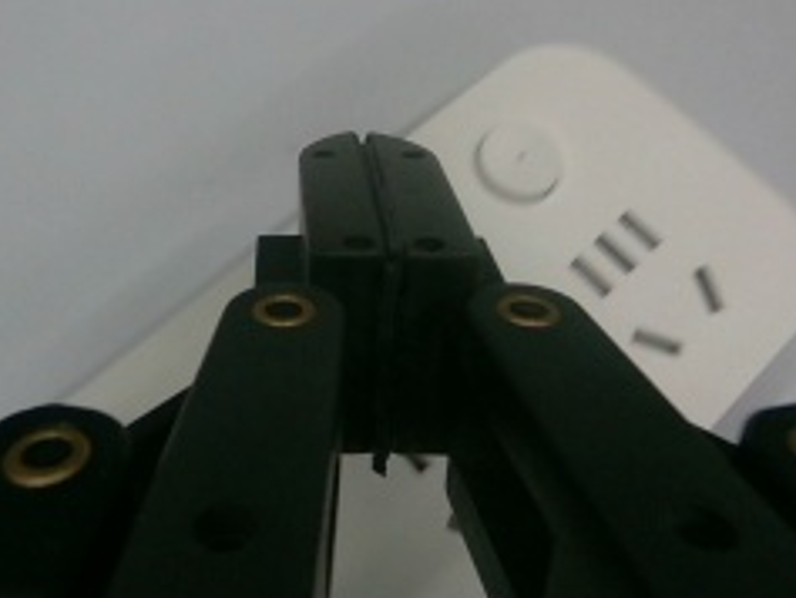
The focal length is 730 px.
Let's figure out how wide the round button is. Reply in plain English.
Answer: That'd be about 0.014 m.
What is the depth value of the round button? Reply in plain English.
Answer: 0.128 m, roughly.
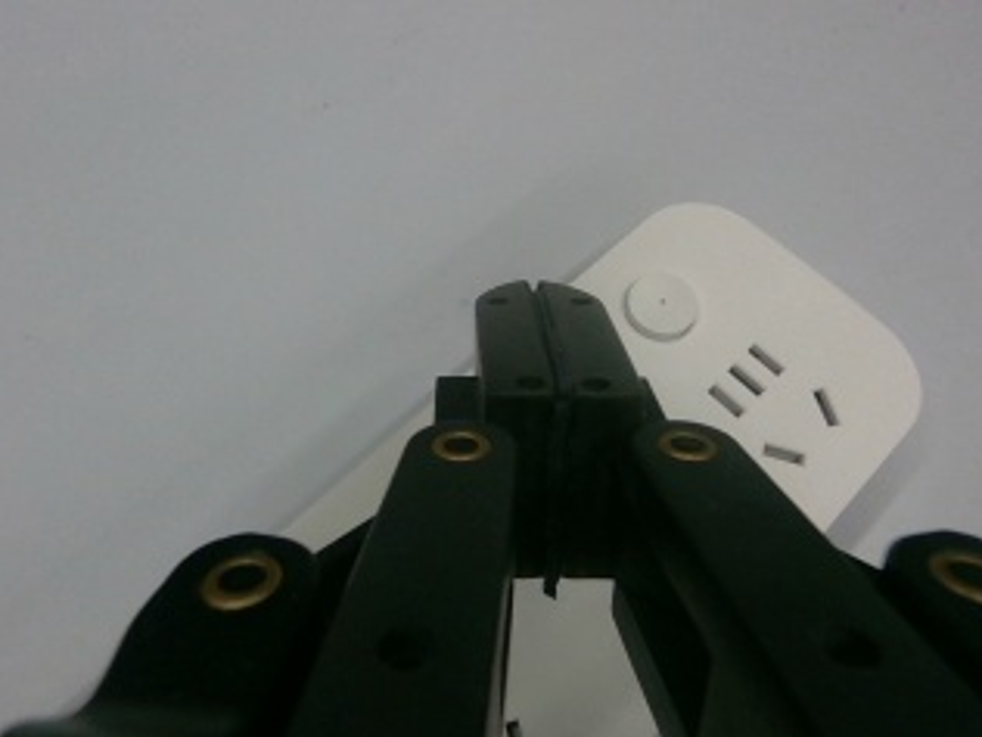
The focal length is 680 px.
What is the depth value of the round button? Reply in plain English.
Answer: 0.139 m, roughly.
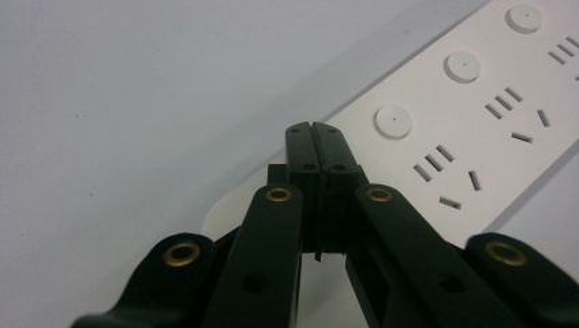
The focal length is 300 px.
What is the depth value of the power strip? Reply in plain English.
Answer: 0.118 m, roughly.
